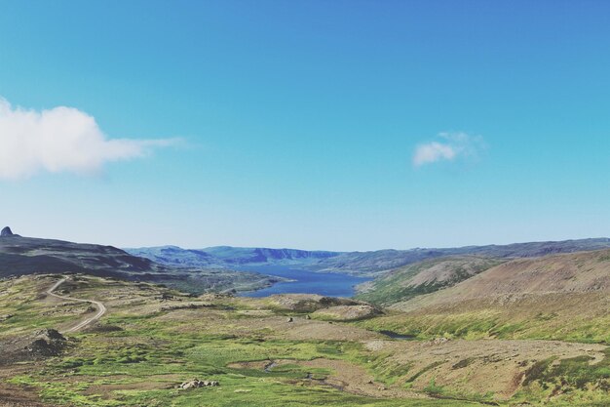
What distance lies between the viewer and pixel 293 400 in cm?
6856

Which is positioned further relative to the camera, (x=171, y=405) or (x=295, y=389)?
(x=295, y=389)

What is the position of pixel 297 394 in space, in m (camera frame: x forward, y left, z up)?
(74.12, 1.22, -31.79)

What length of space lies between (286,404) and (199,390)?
66.3 ft

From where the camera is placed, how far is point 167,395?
241ft

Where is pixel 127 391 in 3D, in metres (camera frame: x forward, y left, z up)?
(75.38, 30.10, -31.84)

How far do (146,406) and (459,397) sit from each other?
52227 mm

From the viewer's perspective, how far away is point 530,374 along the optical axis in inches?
2975

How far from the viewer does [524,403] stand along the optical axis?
67.1m

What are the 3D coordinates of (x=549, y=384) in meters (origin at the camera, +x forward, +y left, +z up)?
(71.00, -38.92, -28.74)

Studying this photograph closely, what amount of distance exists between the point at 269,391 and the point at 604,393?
5084 centimetres

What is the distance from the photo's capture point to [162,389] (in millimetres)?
77312

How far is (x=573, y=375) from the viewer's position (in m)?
70.6

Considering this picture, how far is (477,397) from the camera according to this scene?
76.1 m

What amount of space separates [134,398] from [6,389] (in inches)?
854

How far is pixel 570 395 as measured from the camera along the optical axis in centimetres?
6594

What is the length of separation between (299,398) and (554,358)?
45.6 meters

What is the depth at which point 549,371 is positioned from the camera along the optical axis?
243 feet

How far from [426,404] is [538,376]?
2490 centimetres
